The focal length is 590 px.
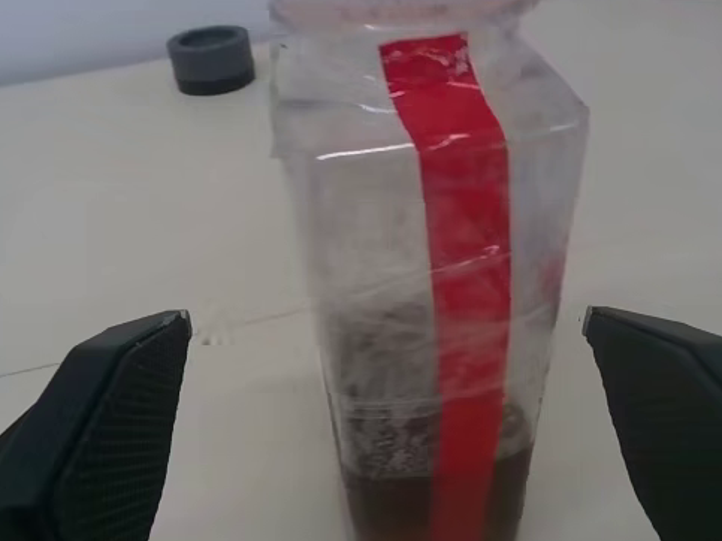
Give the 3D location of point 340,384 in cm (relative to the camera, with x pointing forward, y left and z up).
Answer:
(11.1, 0.4, -2.2)

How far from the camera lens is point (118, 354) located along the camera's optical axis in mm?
74

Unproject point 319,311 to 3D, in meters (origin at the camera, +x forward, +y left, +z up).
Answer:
(0.104, 0.007, -0.007)

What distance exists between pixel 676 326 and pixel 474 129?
0.040 metres

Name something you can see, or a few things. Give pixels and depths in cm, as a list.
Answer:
- bottle [429,290]: 9.5 cm

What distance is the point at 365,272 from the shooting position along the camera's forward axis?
9.4cm

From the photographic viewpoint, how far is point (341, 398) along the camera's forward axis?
0.113 m

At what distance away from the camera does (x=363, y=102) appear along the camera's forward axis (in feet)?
0.302

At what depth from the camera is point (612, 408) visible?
0.097 meters

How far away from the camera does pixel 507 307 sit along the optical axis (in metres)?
0.099

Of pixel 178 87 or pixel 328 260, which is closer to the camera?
pixel 328 260

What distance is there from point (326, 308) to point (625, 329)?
4.7 centimetres

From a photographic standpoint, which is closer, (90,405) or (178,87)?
(90,405)

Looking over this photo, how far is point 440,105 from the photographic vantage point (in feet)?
0.293

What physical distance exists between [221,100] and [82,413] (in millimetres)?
411

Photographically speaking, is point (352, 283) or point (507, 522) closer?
point (352, 283)

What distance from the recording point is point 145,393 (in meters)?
0.078
